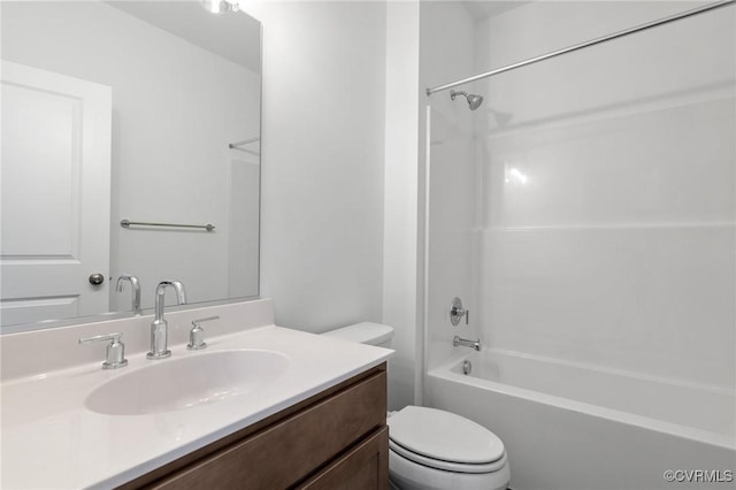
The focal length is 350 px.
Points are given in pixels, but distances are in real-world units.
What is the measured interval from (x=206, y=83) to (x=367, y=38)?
96cm

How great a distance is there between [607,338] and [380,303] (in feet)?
4.28

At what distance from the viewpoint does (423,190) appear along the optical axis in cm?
177

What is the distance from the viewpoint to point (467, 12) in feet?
7.45

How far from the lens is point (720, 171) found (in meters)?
1.74

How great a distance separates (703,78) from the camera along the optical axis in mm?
1783

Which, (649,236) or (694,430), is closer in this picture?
(694,430)

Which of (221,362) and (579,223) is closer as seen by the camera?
(221,362)

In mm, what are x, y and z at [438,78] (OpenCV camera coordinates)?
(389, -913, 1926)

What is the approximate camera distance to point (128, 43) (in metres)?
0.94

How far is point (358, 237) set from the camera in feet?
5.58

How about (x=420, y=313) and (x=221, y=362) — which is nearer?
(x=221, y=362)

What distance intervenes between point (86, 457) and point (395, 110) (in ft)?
5.81

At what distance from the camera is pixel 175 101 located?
1.04 meters

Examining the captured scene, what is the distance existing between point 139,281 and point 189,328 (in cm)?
19

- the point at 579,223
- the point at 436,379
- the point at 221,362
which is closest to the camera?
the point at 221,362

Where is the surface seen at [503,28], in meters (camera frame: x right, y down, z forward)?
(0.90, -1.44, 2.33)

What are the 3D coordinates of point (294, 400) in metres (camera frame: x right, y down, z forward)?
(-0.14, 0.30, 0.68)

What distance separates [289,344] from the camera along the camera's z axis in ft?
3.39

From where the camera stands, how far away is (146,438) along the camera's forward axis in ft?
1.69

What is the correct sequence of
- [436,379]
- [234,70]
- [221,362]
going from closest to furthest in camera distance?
[221,362]
[234,70]
[436,379]

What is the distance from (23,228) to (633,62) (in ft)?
8.93

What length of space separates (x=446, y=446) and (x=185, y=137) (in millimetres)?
1281
